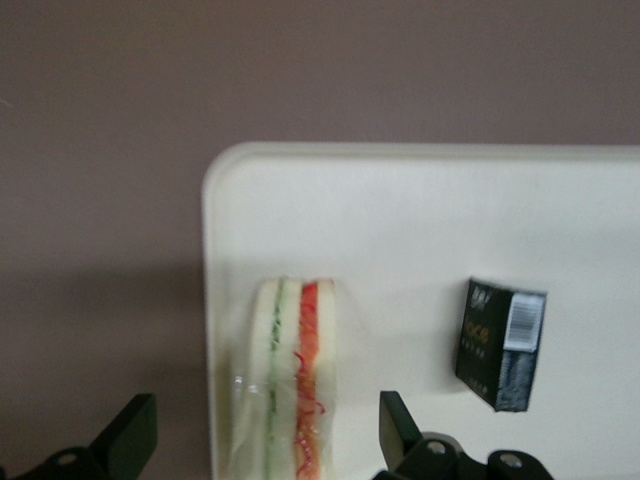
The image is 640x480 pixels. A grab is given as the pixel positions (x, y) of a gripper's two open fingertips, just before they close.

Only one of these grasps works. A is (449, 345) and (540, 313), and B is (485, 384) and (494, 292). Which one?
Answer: A

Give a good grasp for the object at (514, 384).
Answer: [[483, 405], [496, 271]]

